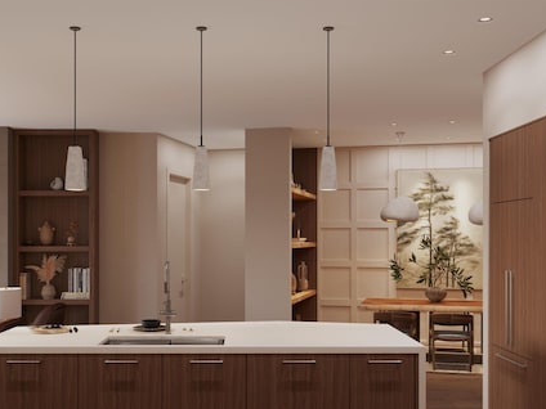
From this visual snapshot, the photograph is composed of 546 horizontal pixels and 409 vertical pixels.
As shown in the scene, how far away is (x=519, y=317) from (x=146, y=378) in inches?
101

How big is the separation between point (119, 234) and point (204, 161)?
472 centimetres

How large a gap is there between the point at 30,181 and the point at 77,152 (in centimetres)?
478

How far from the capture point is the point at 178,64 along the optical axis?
5.69 metres

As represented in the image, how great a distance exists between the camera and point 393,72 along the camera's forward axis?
19.8 feet

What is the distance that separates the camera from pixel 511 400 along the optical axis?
531cm

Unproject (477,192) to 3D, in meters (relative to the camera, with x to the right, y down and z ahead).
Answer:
(2.60, -0.15, 10.13)

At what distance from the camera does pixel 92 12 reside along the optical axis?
4366 millimetres

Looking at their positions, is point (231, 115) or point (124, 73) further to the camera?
point (231, 115)

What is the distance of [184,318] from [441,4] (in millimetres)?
6753

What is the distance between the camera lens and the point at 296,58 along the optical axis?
5524 millimetres

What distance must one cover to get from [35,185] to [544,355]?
20.9 ft

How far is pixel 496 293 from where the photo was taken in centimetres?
570

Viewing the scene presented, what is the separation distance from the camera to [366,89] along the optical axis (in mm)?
6676

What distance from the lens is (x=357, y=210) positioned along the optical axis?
10.5 m

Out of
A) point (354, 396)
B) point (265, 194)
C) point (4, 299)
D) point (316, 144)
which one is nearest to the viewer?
point (354, 396)

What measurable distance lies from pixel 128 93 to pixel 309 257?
4575 millimetres

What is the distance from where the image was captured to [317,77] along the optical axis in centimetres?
617

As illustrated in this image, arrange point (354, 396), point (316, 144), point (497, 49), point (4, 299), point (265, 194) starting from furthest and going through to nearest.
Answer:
1. point (316, 144)
2. point (265, 194)
3. point (4, 299)
4. point (497, 49)
5. point (354, 396)

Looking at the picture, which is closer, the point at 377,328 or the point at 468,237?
the point at 377,328

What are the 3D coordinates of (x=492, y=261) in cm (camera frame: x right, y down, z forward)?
(161, 42, 579)

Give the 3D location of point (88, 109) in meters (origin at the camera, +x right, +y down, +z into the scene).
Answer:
(-1.80, -0.92, 7.61)

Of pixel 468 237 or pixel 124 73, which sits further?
pixel 468 237
